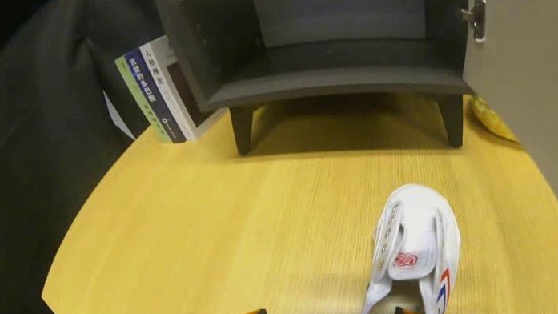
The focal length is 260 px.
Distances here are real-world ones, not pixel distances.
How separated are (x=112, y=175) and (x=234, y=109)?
1.410 feet

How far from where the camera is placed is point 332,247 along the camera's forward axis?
0.846 ft

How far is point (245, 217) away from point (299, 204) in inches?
2.82

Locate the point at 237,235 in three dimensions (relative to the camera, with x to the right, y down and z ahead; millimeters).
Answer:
(-54, 106, 306)

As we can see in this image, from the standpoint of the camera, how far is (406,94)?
48.4 cm

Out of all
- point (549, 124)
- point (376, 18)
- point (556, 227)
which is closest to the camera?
point (549, 124)

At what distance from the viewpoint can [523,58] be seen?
4.89 inches

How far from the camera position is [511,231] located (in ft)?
0.65

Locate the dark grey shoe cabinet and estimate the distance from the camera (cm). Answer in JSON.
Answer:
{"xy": [329, 18], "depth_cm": 46.5}

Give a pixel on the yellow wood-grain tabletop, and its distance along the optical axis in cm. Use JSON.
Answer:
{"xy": [202, 235], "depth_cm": 32.0}

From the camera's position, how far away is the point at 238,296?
23.8cm

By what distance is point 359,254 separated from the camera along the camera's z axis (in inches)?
9.54

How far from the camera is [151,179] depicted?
1.548 feet

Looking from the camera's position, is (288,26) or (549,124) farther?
(288,26)

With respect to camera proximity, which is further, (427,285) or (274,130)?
(274,130)

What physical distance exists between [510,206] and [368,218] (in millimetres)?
188

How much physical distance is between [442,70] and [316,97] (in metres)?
0.28

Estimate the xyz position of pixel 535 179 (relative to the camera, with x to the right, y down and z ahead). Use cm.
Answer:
(35.8, 0.9, 24.0)

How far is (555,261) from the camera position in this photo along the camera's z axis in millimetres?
144
